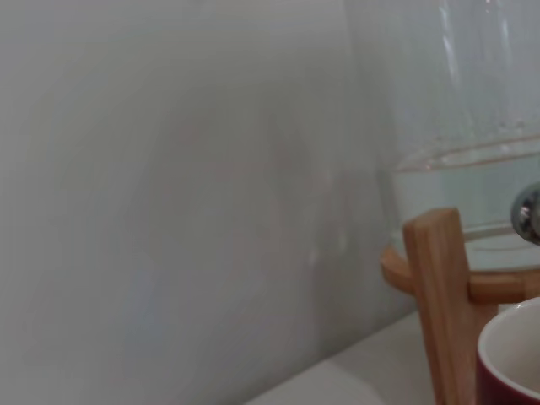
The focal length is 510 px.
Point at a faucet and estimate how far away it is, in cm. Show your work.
Location: (530, 214)
Opposite edges: (525, 189), (525, 240)
Span in the image = 240 − 189 = 51 px
Actual span ≈ 2.6 cm
Depth = focal length × actual span ÷ span in the image = 510 × 2.6 ÷ 51 = 26.0 cm
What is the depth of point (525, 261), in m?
0.270
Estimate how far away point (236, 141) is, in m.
0.406
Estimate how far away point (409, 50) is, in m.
0.438
